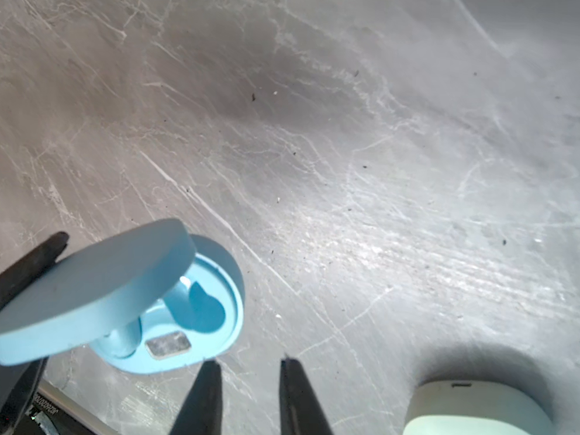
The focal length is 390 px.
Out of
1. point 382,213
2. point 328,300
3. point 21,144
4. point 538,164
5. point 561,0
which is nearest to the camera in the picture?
point 561,0

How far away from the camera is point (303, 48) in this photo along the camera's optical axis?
16.8 cm

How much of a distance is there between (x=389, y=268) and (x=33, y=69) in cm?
26.3

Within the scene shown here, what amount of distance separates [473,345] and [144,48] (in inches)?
8.44

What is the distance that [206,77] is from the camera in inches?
7.68

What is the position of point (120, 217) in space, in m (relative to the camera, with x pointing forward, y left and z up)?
(0.270, 0.121, 0.001)

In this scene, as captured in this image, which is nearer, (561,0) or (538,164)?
(561,0)

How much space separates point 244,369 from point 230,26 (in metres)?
0.201

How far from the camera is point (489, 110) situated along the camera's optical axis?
0.151 metres

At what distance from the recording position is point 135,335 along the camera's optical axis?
0.130 meters

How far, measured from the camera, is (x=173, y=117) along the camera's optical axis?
0.703 ft

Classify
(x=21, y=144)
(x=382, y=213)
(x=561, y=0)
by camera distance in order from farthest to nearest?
(x=21, y=144) → (x=382, y=213) → (x=561, y=0)

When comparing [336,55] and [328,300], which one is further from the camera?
[328,300]

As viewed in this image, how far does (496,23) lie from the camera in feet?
0.453

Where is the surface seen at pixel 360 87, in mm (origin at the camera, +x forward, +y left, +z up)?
(166, -30, 53)

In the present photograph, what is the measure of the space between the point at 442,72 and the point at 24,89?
0.919 ft

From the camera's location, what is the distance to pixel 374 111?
0.168m

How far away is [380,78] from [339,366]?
5.88 inches

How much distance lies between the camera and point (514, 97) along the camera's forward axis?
0.479 feet

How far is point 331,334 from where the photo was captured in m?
0.228

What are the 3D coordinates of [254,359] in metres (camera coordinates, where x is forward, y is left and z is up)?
(0.265, 0.024, -0.082)

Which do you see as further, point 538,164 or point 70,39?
point 70,39

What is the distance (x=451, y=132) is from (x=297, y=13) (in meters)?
0.079
